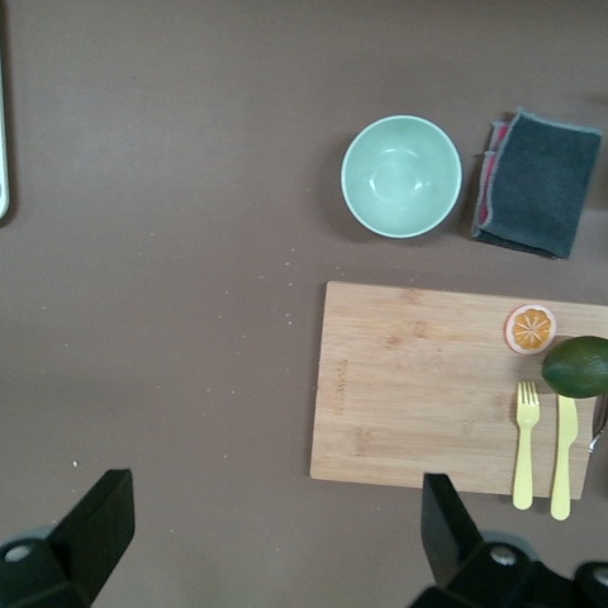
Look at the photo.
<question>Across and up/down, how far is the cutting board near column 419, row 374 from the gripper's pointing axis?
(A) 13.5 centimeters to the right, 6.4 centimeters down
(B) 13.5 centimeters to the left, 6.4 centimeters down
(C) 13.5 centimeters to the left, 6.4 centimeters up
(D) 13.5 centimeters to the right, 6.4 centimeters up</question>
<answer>A</answer>
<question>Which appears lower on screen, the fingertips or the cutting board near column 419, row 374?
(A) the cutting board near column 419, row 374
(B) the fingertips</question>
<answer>B</answer>
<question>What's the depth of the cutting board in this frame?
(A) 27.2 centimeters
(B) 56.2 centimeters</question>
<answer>B</answer>
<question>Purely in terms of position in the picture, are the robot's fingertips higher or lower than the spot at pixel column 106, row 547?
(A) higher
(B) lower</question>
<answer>A</answer>
